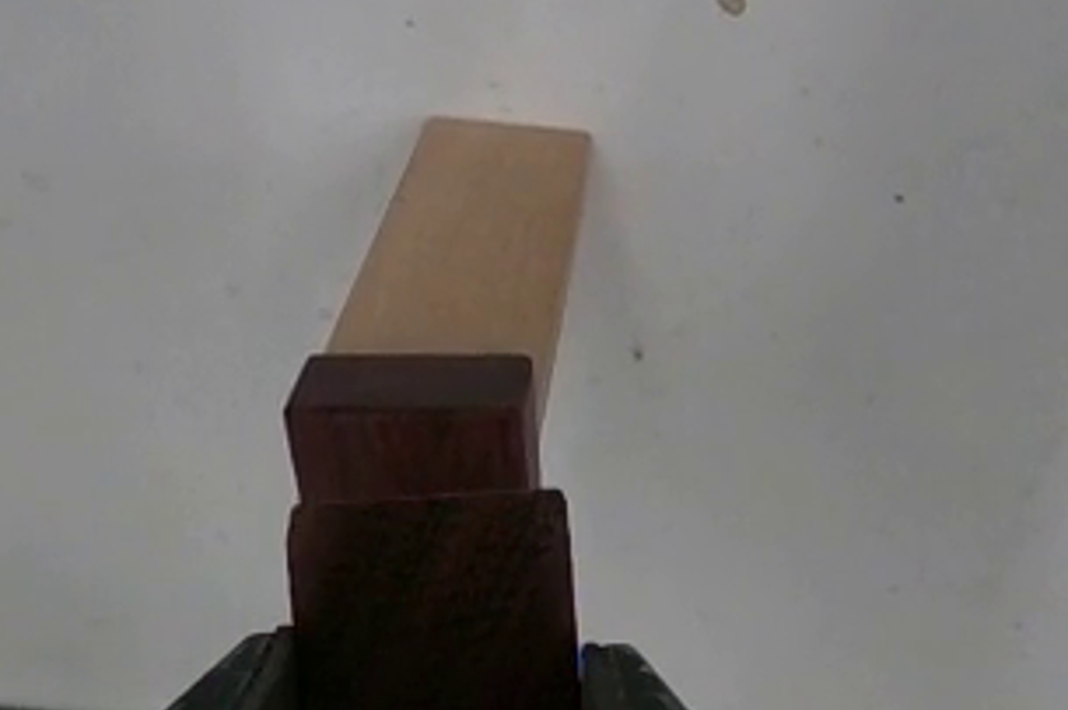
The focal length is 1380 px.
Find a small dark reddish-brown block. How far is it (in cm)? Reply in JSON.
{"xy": [407, 428], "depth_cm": 16.5}
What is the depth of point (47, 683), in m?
0.35
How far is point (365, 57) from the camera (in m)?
0.24
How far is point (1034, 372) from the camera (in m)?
0.27
